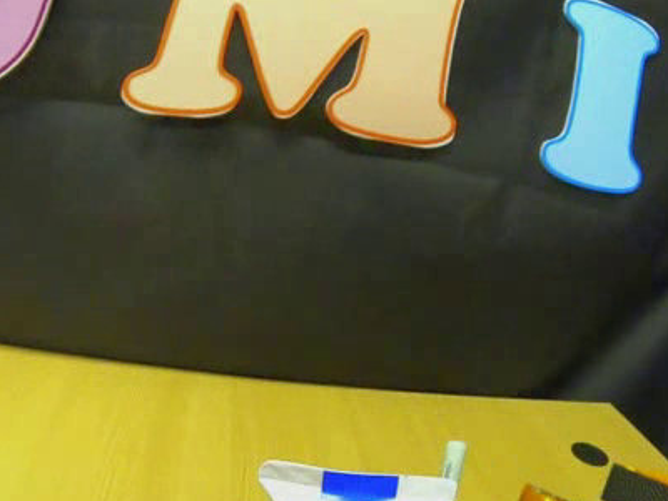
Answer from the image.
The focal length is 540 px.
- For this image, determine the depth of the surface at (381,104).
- 0.542 meters
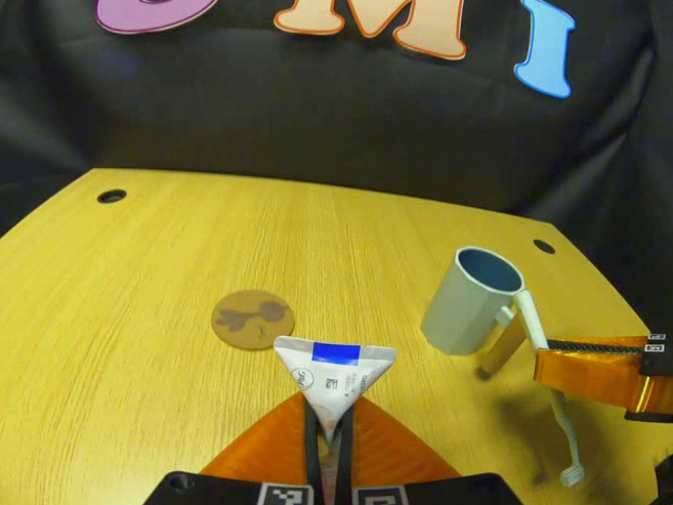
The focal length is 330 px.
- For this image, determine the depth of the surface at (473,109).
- 0.541 meters
